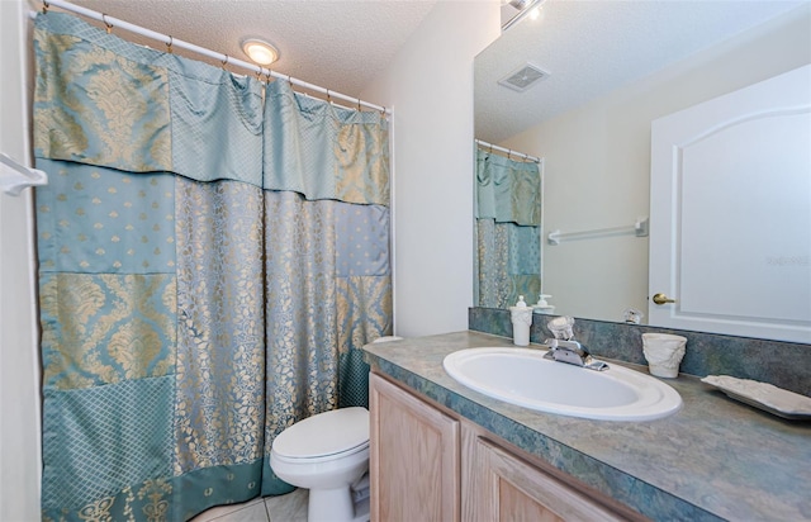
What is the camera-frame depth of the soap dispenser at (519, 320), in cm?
103.8
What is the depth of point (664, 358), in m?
0.705
